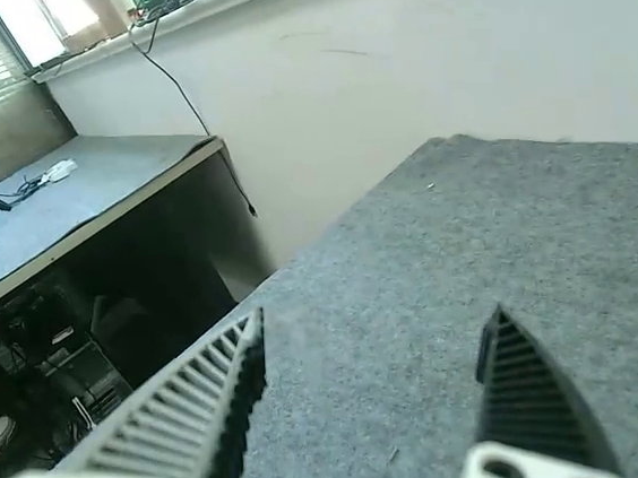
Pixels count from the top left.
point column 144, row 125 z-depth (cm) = 141.4
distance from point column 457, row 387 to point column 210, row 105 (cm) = 89.4
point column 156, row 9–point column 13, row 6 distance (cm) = 108.9
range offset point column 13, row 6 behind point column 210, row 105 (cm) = 65.2
